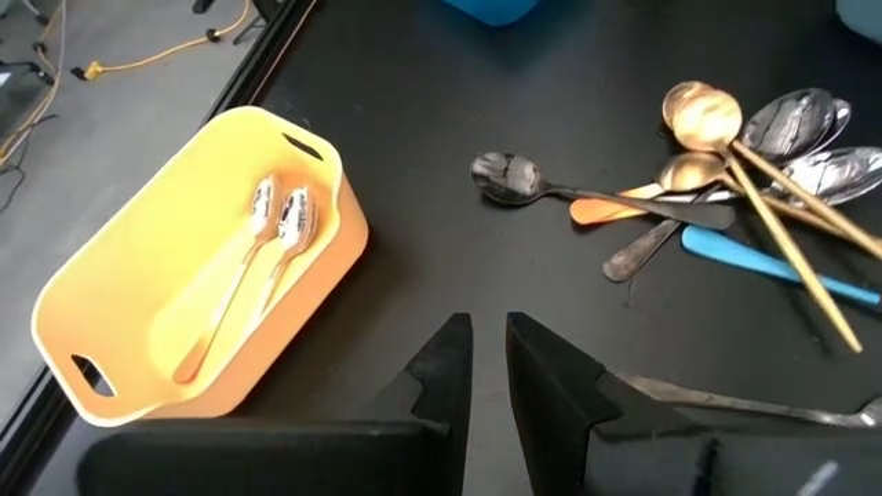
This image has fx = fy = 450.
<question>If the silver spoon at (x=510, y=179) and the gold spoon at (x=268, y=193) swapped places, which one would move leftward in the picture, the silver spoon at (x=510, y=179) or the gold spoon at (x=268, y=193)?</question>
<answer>The silver spoon.</answer>
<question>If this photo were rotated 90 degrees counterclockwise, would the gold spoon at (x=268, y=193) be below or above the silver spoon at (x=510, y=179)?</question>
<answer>Below.</answer>
